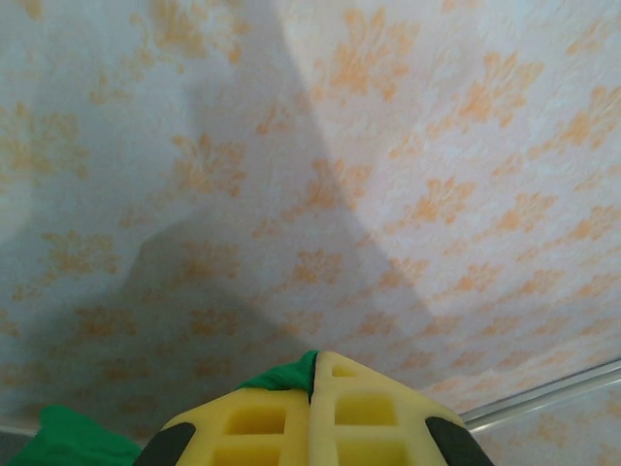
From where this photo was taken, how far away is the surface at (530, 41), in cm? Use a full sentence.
The estimated depth of the surface at (530, 41) from the camera is 22.5 centimetres.
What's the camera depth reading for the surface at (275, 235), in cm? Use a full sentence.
Measured from the camera, the surface at (275, 235) is 30.7 centimetres away.
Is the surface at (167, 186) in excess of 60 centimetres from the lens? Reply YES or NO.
NO
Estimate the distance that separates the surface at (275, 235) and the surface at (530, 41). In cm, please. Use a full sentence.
Measured in 3D, the distance from the surface at (275, 235) to the surface at (530, 41) is 21.3 centimetres.
